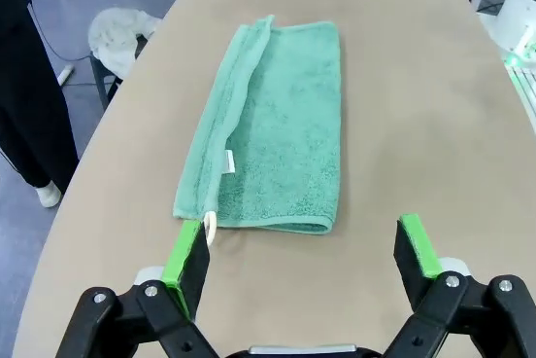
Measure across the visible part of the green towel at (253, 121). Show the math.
Real size ≈ 16.8 cm
Opposite edges: (201, 117), (339, 130)
Apparent size = √((339 − 201)² + (130 − 117)²) = 139 px
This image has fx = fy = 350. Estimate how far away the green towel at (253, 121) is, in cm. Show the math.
Distance from the camera = focal length × real size ÷ apparent size = 350 × 16.8 ÷ 139 = 42.3 cm
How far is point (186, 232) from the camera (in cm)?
12.4
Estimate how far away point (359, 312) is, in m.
0.28
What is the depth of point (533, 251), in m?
0.31
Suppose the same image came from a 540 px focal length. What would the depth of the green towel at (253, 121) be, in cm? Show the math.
Distance from the camera = focal length × real size ÷ apparent size = 540 × 16.8 ÷ 139 = 65.3 cm
